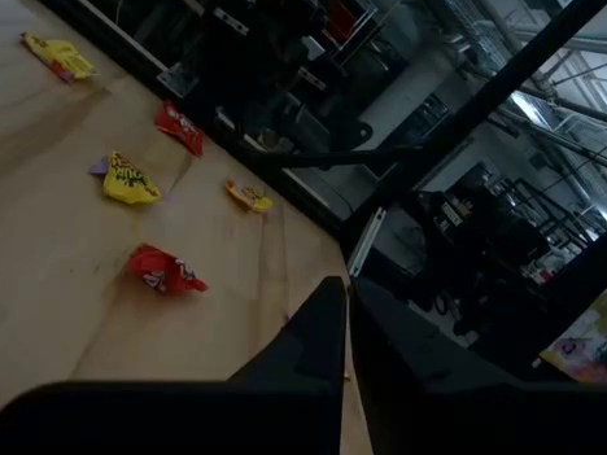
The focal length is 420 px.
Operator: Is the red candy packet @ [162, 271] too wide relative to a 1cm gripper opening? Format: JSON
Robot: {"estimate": true}
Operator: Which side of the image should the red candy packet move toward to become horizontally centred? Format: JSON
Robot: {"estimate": "right"}
